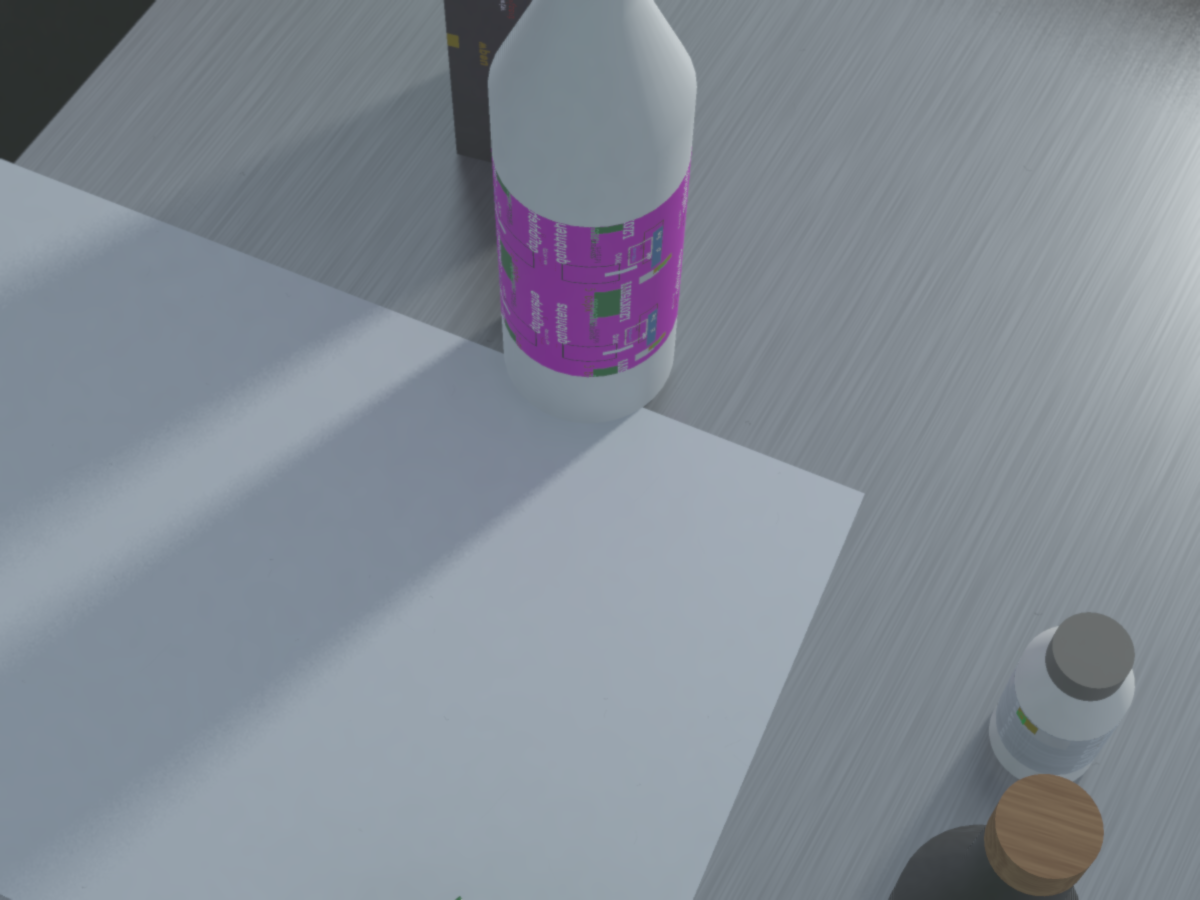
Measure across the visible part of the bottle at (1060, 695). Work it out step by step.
Actual size ≈ 4.2 cm
Edges: (1015, 667), (1114, 729)
Apparent size = √((1114 - 1015)² + (729 - 667)²) = 117 px
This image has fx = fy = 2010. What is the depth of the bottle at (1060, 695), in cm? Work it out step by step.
Distance = focal length × actual size / apparent size = 2010 × 4.2 / 117 = 72.2 cm
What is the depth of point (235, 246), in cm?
91.9
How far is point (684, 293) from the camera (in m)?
0.909
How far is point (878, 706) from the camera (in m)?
0.816
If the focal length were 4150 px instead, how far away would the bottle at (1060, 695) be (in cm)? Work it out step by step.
Distance = focal length × actual size / apparent size = 4150 × 4.2 / 117 = 149.0 cm
